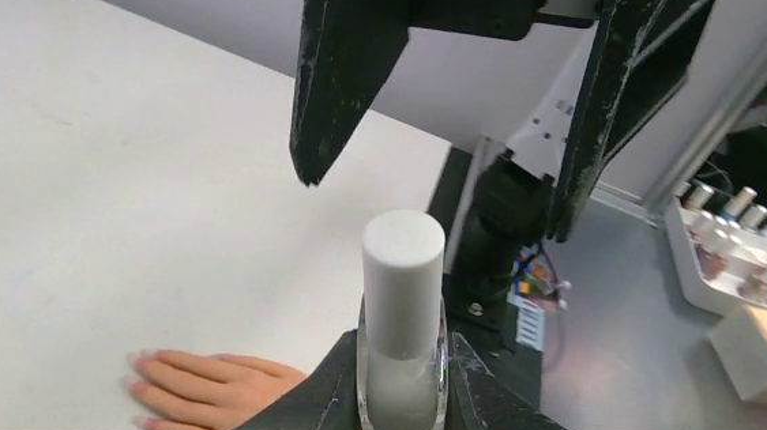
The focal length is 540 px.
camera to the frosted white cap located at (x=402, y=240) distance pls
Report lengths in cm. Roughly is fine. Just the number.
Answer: 10
